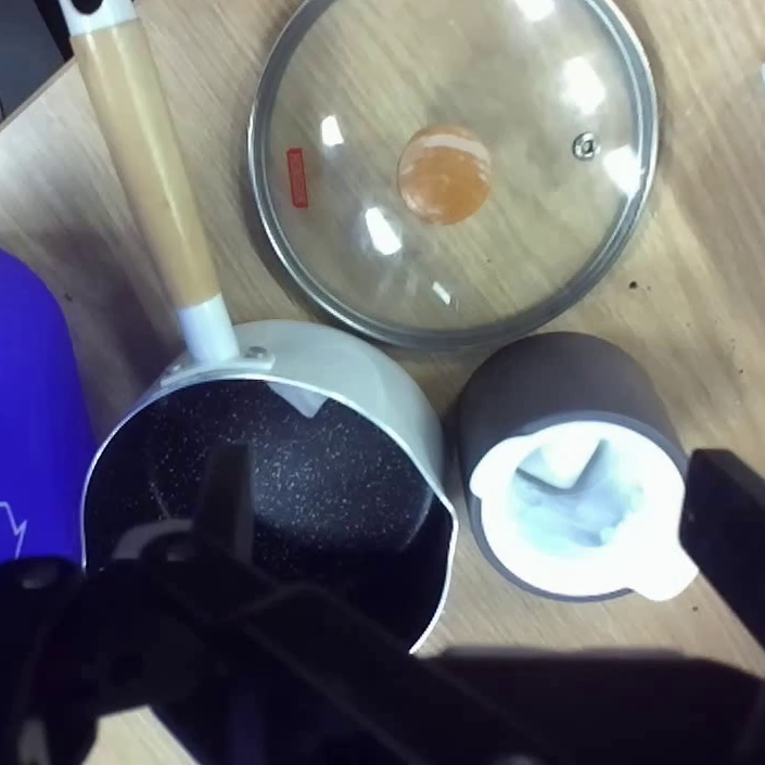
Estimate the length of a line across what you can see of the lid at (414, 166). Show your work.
Real size ≈ 17.6 cm
Opposite edges: (251, 166), (652, 166)
Apparent size = 652 - 251 = 401 px
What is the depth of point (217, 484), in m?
0.137
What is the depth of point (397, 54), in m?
0.343
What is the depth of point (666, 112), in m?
0.337
